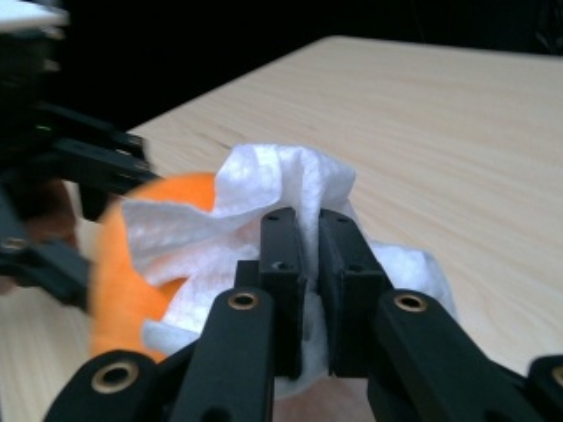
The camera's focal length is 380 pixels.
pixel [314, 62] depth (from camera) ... 0.587 m
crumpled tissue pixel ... [280, 189]
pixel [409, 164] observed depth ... 0.334 m
